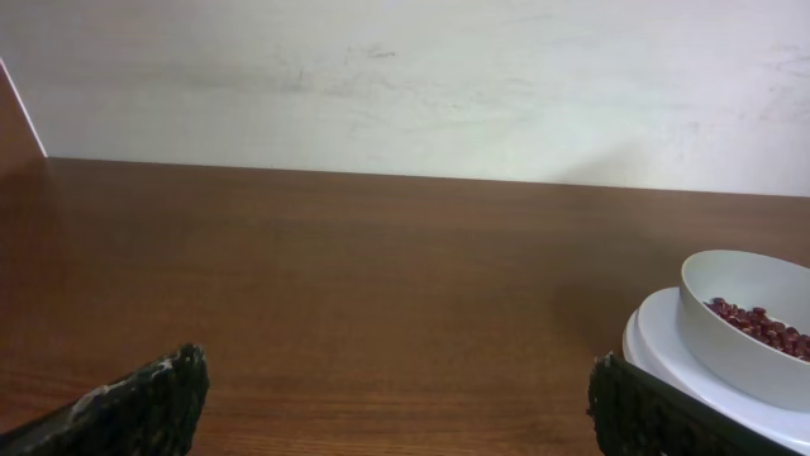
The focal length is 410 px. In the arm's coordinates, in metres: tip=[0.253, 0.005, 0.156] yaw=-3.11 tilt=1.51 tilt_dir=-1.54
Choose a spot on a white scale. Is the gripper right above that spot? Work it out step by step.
White scale: pixel (656, 350)
Going straight down, the gripper lands: below the picture
Gap right in the picture: about 0.179 m
Gap up in the picture: about 0.138 m
Picture right, in the arm's axes = (cos(yaw), sin(yaw)) = (cos(-3.11), sin(-3.11)) = (-1.000, -0.032)
Picture up, in the arm's axes = (-sin(yaw), cos(yaw)) = (0.032, -1.000)
Move = gap right * picture right + gap up * picture up = 0.179 * (-1.000, -0.032) + 0.138 * (0.032, -1.000) = (-0.175, -0.144) m
New position = tip + move = (0.253, 0.005) + (-0.175, -0.144) = (0.078, -0.139) m
Distance to move = sqrt((-0.175)^2 + (-0.144)^2) = 0.227 m
Lined up (within 0.02 m)? 0.227 >= 0.02, so no
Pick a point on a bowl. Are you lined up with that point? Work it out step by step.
Bowl: pixel (757, 280)
Going straight down, the gripper lands: below the picture
Gap right in the picture: about 0.271 m
Gap up in the picture: about 0.184 m
Picture right, in the arm's axes = (cos(yaw), sin(yaw)) = (cos(-3.11), sin(-3.11)) = (-1.000, -0.032)
Picture up, in the arm's axes = (-sin(yaw), cos(yaw)) = (0.032, -1.000)
Move = gap right * picture right + gap up * picture up = 0.271 * (-1.000, -0.032) + 0.184 * (0.032, -1.000) = (-0.265, -0.193) m
New position = tip + move = (0.253, 0.005) + (-0.265, -0.193) = (-0.012, -0.188) m
Distance to move = sqrt((-0.265)^2 + (-0.193)^2) = 0.328 m
Lined up (within 0.02 m)? 0.328 >= 0.02, so no
